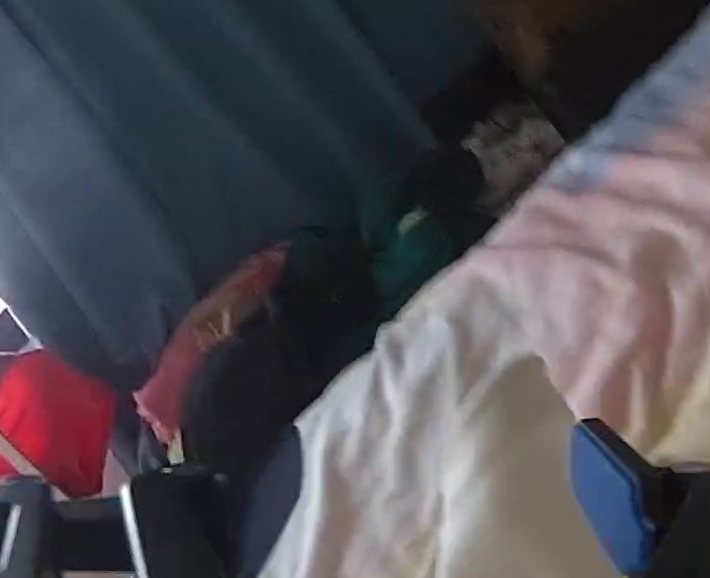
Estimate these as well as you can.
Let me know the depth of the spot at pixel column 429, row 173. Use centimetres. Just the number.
126.4
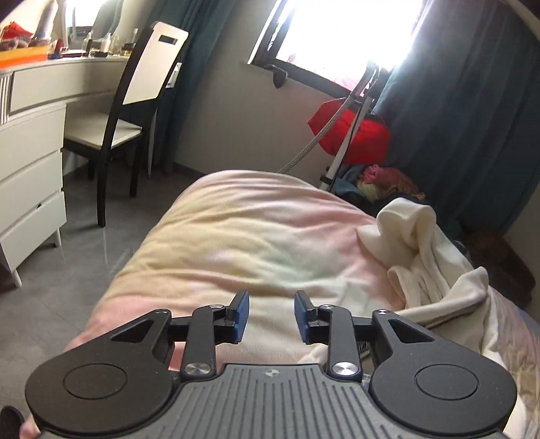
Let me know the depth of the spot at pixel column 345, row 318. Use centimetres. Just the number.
8.8
